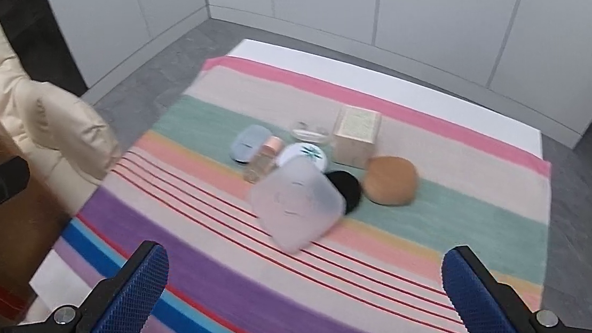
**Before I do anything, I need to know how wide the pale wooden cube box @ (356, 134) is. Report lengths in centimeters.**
4.7 centimeters or so.

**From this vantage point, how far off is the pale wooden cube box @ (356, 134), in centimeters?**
That's 35.4 centimeters.

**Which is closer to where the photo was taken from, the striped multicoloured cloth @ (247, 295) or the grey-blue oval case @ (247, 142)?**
I'd say the striped multicoloured cloth.

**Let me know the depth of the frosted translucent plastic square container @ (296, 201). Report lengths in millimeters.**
The camera is 323 millimeters from the frosted translucent plastic square container @ (296, 201).

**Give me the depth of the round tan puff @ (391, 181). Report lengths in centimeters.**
Roughly 35.7 centimeters.

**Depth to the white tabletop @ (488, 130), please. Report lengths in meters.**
Roughly 0.420 meters from the viewpoint.

